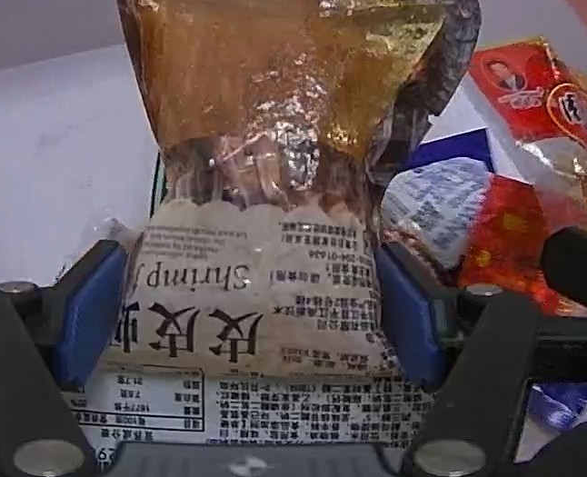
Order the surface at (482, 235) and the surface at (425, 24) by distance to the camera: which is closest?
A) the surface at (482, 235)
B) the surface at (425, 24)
B
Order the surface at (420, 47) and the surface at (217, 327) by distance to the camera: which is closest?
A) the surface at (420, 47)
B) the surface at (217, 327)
B
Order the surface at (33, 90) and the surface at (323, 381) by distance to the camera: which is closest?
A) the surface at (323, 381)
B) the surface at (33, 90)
A
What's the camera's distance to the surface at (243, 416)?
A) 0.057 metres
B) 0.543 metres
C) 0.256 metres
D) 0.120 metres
D
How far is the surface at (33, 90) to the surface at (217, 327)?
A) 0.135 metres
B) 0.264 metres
B
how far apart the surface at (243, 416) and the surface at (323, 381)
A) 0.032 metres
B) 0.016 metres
B
